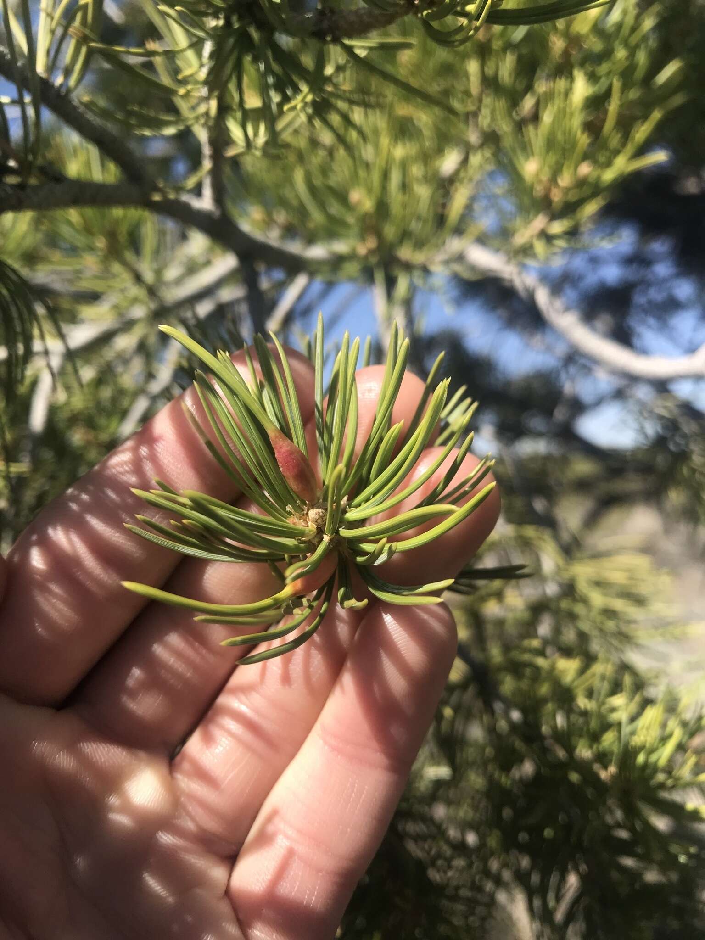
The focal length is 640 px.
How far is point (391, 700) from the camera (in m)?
0.139
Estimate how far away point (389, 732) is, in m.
0.143
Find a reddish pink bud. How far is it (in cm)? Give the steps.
Pixel: (294, 466)
Endpoints: (272, 428), (314, 502)
Span in pixels = √((314 − 272)² + (502 − 428)²) = 85 px
True span ≈ 1.4 cm
Depth = focal length × true span / span in pixels = 640 × 1.4 / 85 = 10.5 cm
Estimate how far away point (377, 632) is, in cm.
13.9
